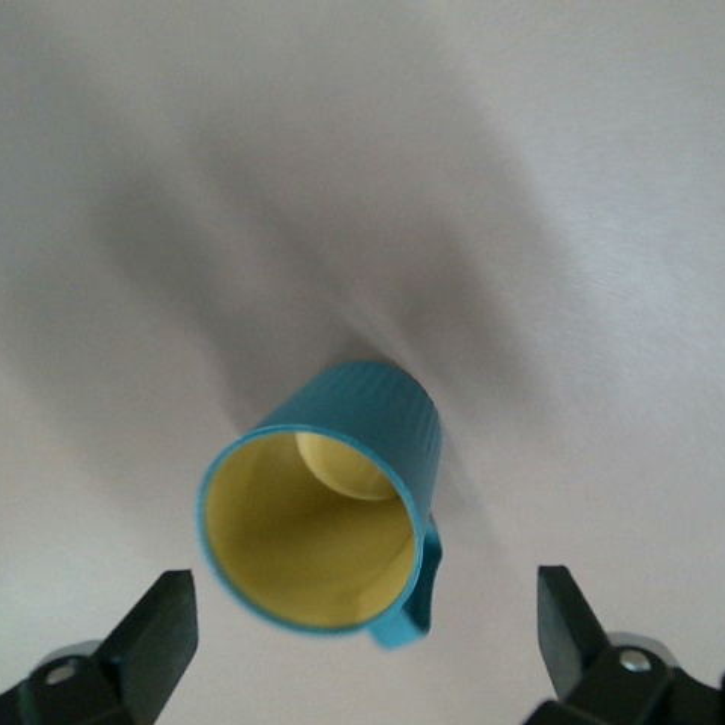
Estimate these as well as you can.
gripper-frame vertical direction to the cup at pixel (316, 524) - down
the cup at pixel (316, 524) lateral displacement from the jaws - 2.7 cm to the left
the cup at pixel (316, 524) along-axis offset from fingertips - 8.9 cm
